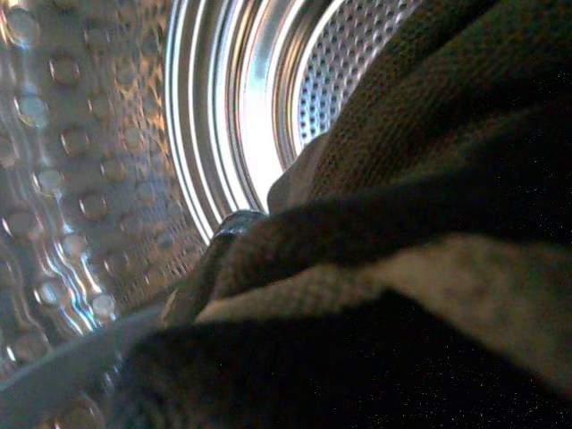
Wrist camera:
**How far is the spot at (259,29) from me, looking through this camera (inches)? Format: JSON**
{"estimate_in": 17.0}

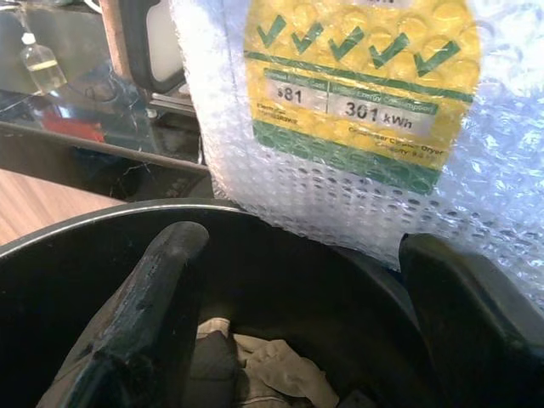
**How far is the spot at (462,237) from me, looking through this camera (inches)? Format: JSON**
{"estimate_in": 6.1}

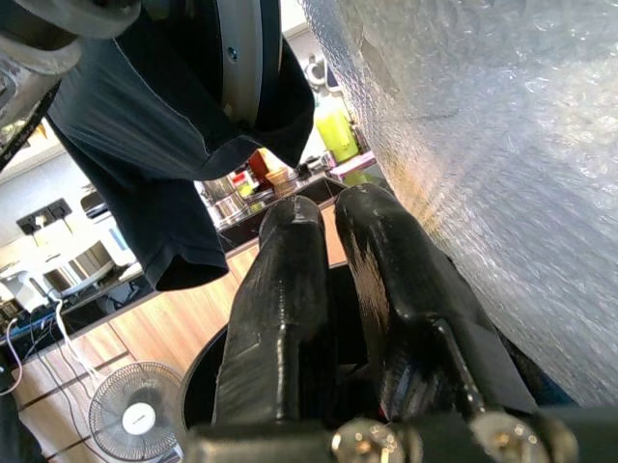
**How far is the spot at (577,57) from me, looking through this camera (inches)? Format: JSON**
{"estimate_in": 3.4}

